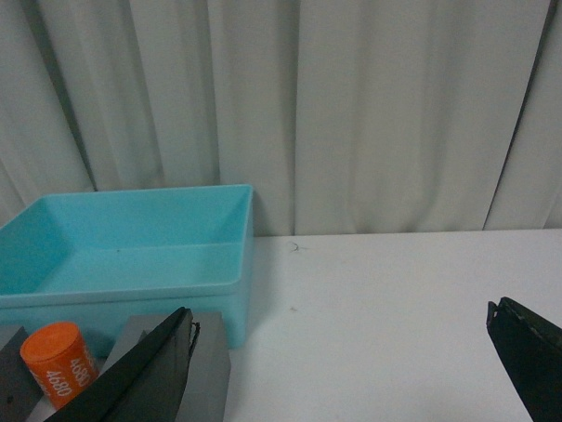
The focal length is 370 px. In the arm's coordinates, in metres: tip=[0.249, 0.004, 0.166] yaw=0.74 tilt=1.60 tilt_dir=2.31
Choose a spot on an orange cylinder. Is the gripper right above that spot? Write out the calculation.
Orange cylinder: at (58, 360)
Going straight down, the gripper lands: below the image
Error right in the image ≈ -0.225 m
Error up in the image ≈ 0.148 m
Image right, in the arm's axes = (cos(yaw), sin(yaw)) = (cos(0.74), sin(0.74)) = (0.738, 0.674)
Image up, in the arm's axes = (-sin(yaw), cos(yaw)) = (-0.674, 0.738)
Move = error right × image right + error up × image up = -0.225 × (0.738, 0.674) + 0.148 × (-0.674, 0.738) = (-0.266, -0.042) m
Goal = tip + move = (0.249, 0.004) + (-0.266, -0.042) = (-0.017, -0.038) m
Length of the move = √((-0.266)² + (-0.042)²) = 0.269 m
Lined up (within 0.02 m)? 0.269 ≥ 0.02, so no
